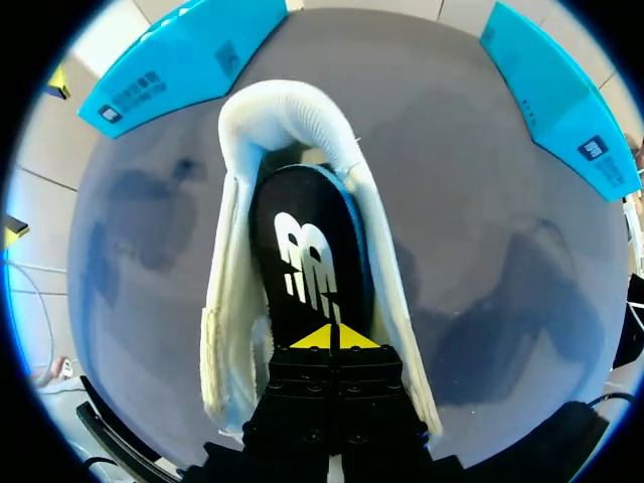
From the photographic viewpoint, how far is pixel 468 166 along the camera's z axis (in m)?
0.17

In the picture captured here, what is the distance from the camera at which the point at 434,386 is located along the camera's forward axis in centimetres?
14.4

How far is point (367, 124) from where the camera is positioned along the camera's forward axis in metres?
0.17

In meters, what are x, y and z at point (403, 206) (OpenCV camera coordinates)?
(0.054, -0.033, 0.163)

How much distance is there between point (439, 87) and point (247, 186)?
0.829 ft

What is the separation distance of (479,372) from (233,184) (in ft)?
0.79

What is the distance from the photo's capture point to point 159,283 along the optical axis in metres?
0.17

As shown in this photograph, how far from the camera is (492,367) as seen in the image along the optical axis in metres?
0.14

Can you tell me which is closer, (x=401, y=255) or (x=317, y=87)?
(x=401, y=255)

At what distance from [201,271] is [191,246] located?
0.03 meters

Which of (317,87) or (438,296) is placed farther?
(317,87)

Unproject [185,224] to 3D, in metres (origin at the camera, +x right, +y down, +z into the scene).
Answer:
(-0.150, -0.023, 0.172)

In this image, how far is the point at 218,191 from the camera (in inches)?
6.83

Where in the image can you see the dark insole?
(307, 252)

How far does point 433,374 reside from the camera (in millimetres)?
146

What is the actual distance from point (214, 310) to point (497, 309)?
0.701 feet

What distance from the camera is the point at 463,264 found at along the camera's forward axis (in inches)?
6.11
